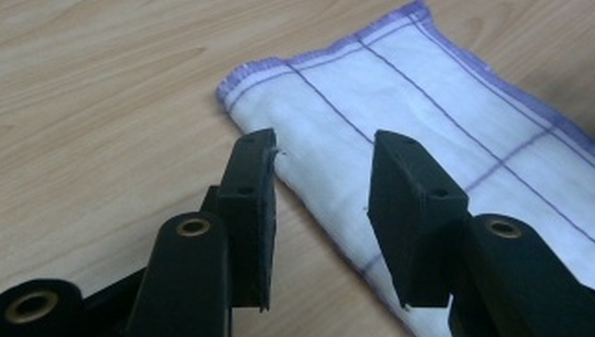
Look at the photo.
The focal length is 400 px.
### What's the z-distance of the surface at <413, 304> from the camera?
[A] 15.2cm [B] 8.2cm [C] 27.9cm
[B]

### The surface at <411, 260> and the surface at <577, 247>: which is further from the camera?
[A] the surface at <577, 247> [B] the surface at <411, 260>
[A]

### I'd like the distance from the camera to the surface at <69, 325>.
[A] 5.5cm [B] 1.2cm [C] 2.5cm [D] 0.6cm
[A]

